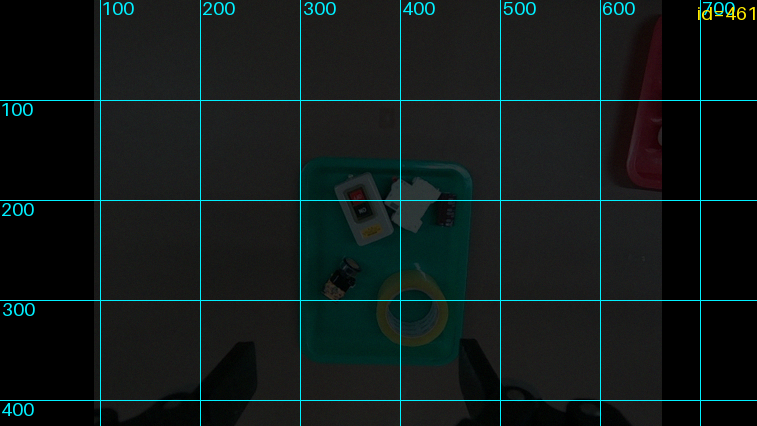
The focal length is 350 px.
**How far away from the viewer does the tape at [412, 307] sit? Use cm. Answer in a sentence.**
The distance from the camera to the tape at [412, 307] comes out to 57.7 cm.

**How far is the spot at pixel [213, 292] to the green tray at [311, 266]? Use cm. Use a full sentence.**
The actual distance between the spot at pixel [213, 292] and the green tray at [311, 266] is close to 17.6 cm.

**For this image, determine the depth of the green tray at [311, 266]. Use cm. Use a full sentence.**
Along the camera's viewing axis, the green tray at [311, 266] is 54.6 cm out.

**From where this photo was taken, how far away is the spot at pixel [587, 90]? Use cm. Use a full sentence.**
The estimated depth of the spot at pixel [587, 90] from the camera is 52.9 cm.

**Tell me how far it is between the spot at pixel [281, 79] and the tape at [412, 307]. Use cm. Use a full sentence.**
Measured point to point, the spot at pixel [281, 79] and the tape at [412, 307] are 41.8 cm apart.

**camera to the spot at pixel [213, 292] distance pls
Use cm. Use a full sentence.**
The picture puts the spot at pixel [213, 292] at a depth of 56.8 cm.

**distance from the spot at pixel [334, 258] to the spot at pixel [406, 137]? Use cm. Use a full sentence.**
A string stretched from the spot at pixel [334, 258] to the spot at pixel [406, 137] would measure 22.6 cm.

